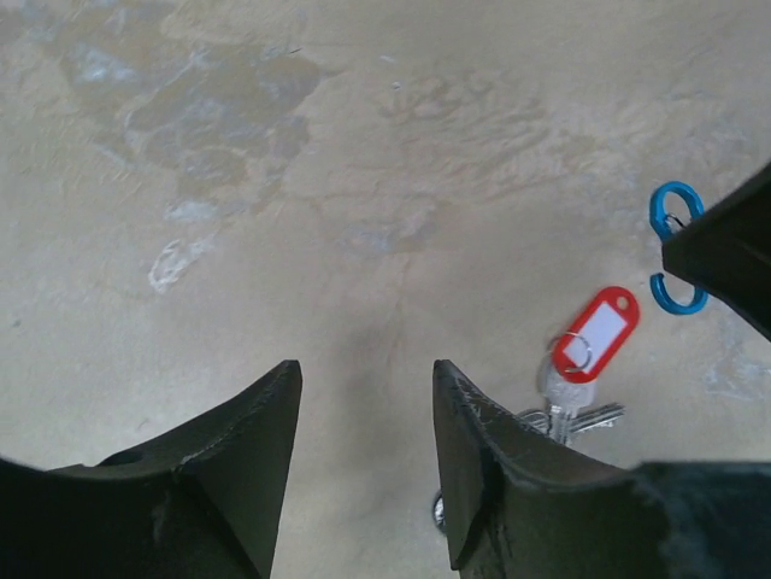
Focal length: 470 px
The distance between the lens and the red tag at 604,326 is 20 cm.
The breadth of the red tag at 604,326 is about 2 cm.
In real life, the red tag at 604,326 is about 5 cm long.
